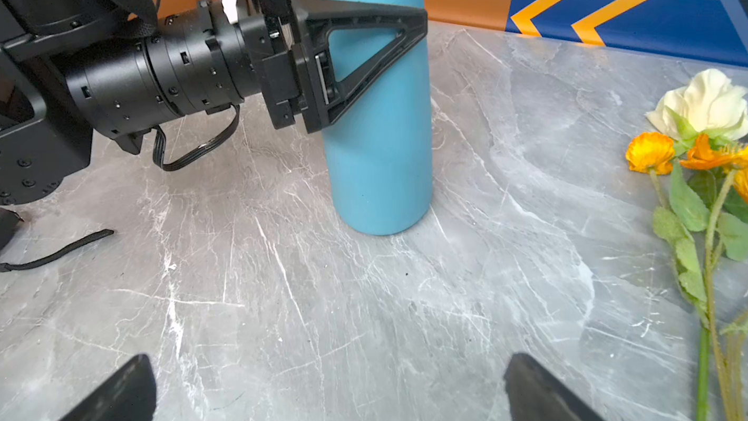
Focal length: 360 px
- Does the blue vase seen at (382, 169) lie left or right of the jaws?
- Right.
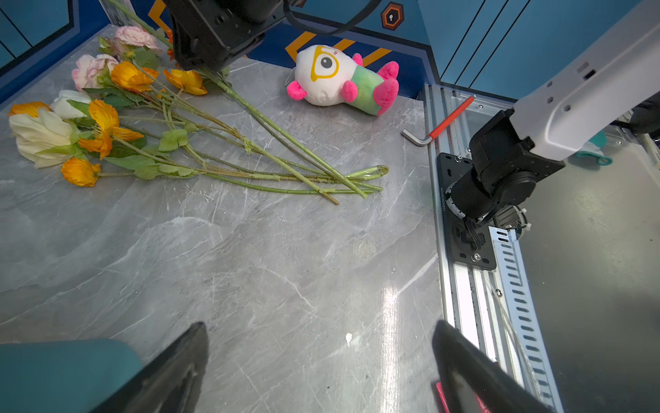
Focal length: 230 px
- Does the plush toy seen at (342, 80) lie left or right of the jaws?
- Right.
